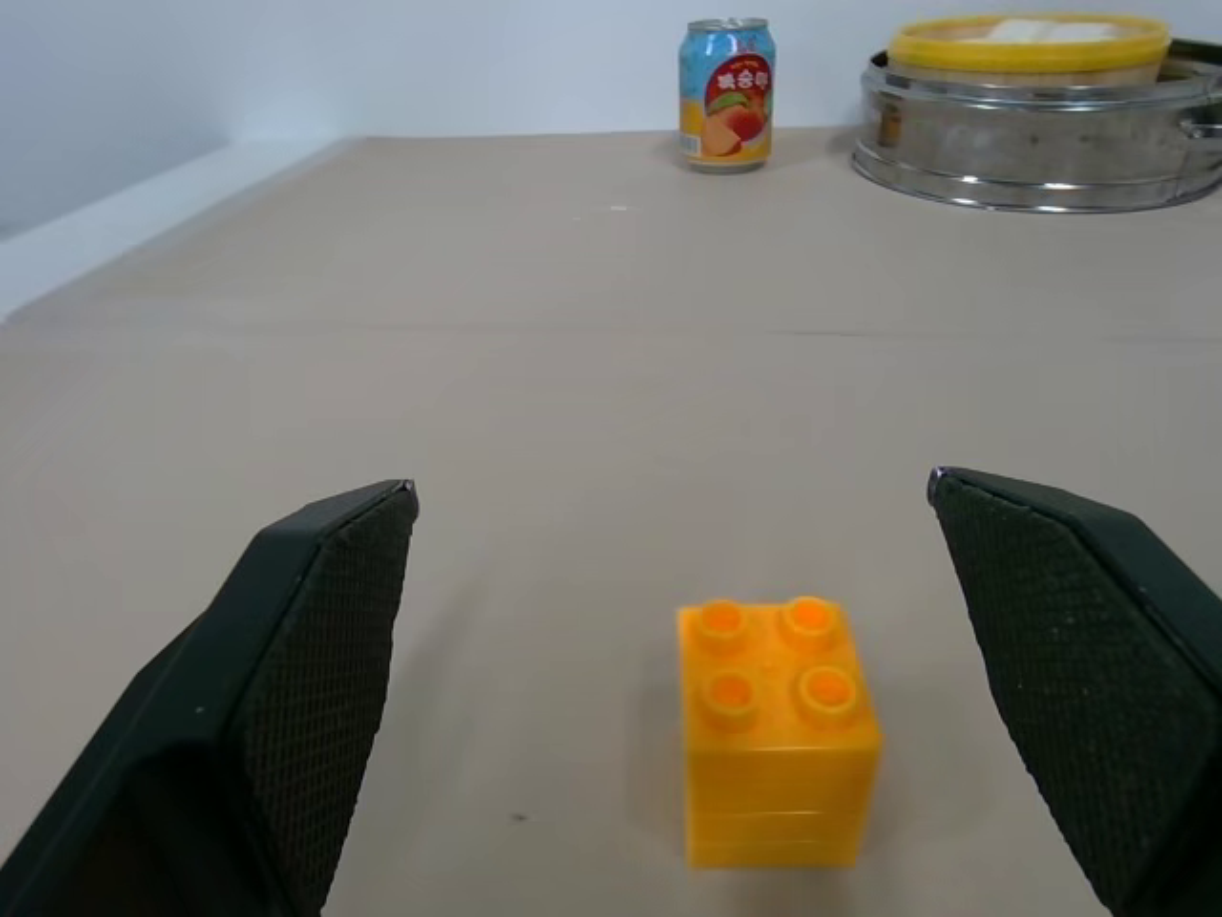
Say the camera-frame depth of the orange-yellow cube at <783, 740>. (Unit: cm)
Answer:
Roughly 12.2 cm.
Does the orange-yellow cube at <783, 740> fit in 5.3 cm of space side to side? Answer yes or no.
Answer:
Yes.
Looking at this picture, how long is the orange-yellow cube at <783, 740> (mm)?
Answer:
Roughly 47 mm.
